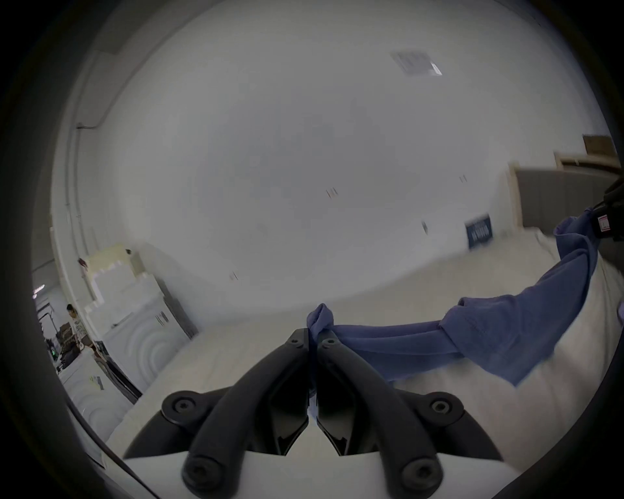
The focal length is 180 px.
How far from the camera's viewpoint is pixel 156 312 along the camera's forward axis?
860 millimetres

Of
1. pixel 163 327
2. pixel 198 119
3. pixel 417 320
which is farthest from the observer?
pixel 163 327

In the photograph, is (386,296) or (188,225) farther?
(188,225)

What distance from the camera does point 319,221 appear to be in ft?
2.549

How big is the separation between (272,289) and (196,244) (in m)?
0.506

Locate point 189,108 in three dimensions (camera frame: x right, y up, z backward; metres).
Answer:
(-0.690, 0.792, -0.670)

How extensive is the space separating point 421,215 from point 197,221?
110.9cm

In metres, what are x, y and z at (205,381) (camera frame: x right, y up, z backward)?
(-0.422, -0.518, -0.523)

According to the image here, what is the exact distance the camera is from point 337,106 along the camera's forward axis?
61.6 cm

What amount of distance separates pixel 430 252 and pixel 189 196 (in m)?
1.251

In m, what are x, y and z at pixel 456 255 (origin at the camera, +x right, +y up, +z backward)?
(0.670, -0.023, -0.688)

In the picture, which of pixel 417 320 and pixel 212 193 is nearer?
pixel 417 320

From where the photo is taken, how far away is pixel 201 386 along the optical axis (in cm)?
49.6

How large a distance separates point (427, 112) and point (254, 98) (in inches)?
30.94

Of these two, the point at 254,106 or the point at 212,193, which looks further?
the point at 212,193

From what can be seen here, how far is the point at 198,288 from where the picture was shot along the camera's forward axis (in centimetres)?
101.0

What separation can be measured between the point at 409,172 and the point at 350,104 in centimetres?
38.2

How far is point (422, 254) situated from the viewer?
0.747m

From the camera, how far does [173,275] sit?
1024mm

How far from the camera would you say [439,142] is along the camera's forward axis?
0.589m

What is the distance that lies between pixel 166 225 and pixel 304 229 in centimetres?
88.5

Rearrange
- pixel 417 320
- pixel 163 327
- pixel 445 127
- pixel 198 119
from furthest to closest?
pixel 163 327 → pixel 198 119 → pixel 445 127 → pixel 417 320

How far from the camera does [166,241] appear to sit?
37.37 inches
